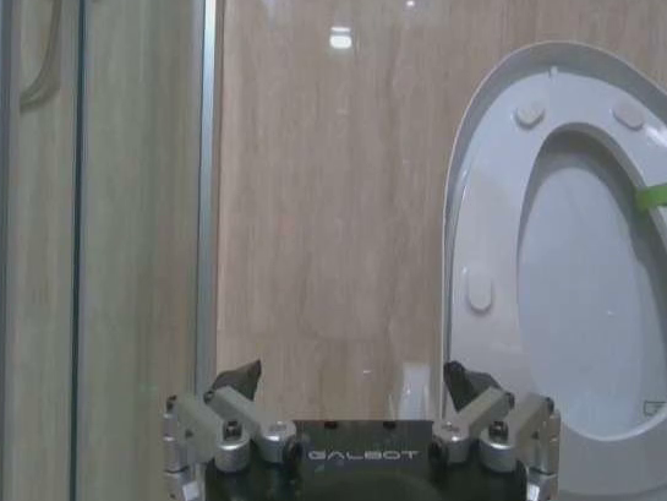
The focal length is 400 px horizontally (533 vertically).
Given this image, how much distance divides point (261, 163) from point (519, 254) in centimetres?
52.9

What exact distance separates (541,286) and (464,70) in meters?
0.42

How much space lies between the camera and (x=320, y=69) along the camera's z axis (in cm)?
83.0

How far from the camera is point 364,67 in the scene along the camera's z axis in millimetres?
824

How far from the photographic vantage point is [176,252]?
742mm

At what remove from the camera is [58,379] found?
0.82 m

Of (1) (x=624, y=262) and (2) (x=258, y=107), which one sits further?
(2) (x=258, y=107)

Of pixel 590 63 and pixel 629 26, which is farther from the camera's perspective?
pixel 629 26

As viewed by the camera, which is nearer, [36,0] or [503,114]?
[503,114]

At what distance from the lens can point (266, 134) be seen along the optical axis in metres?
0.84

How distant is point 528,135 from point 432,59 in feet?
1.13

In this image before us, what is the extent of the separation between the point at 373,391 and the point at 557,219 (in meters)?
0.43

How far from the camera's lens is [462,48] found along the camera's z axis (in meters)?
0.81

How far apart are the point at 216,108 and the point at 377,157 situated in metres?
0.34

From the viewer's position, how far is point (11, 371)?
83.6 centimetres

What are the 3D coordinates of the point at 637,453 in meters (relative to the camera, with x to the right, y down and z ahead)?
(0.359, 0.181, 0.459)

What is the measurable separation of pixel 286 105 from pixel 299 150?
7.5 cm

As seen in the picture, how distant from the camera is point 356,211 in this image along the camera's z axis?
2.724 feet

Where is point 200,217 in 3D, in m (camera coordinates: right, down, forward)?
(-0.273, -0.051, 0.807)

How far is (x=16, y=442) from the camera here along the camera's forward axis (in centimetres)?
82.4

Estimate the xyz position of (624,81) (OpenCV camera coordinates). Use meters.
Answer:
(0.414, -0.180, 0.550)
